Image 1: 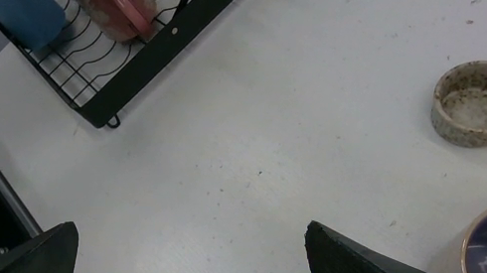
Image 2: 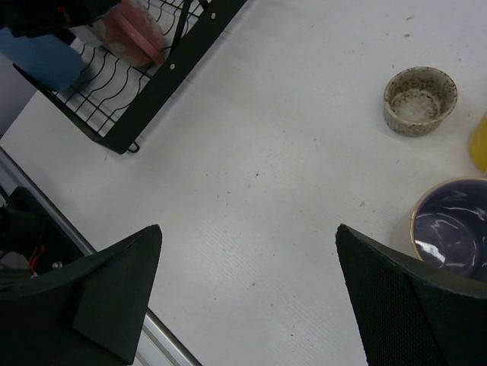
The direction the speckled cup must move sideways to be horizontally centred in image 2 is left.
